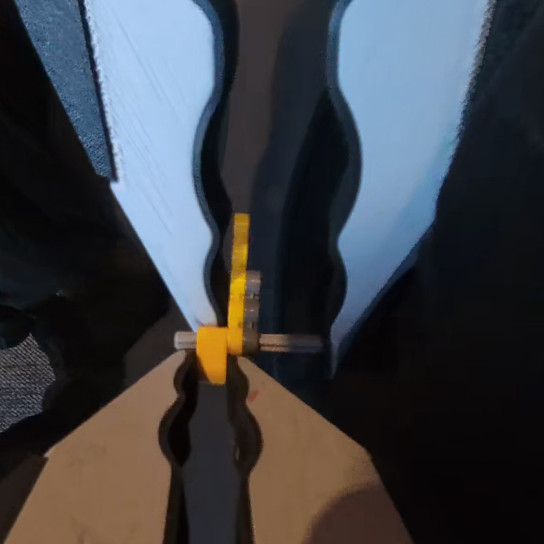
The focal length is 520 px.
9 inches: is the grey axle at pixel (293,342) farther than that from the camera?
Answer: nope
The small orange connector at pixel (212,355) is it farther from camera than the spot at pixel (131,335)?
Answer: nope
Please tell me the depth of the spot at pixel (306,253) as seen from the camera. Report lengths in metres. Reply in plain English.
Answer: The range from the camera to the spot at pixel (306,253) is 0.18 metres.
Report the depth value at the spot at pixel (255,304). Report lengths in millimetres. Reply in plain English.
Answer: In this image, the depth of the spot at pixel (255,304) is roughly 136 millimetres.
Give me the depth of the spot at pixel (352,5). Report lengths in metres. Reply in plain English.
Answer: The spot at pixel (352,5) sits 0.10 metres from the camera.
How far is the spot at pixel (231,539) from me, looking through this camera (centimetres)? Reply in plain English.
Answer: The distance from the camera to the spot at pixel (231,539) is 17 centimetres.
